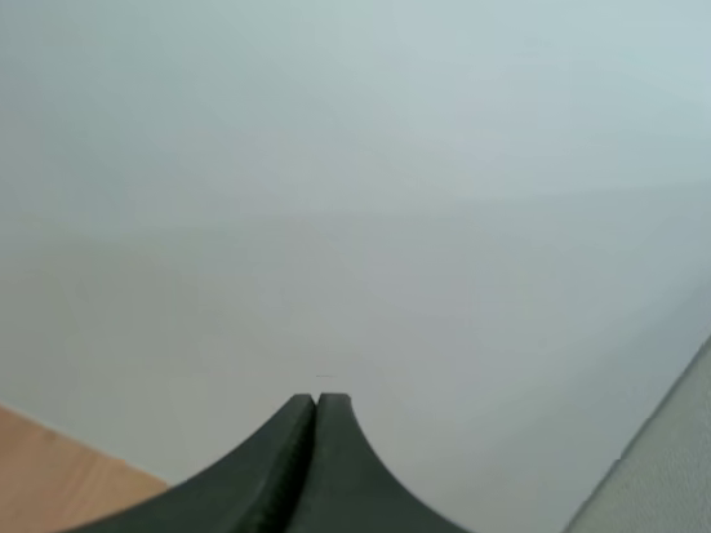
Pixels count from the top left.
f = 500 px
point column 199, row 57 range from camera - 41 centimeters.
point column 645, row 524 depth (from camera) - 46 centimeters.
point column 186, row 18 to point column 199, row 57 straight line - 3 centimeters.
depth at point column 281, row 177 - 44 centimeters.
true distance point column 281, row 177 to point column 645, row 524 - 48 centimeters.
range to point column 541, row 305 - 48 centimeters.
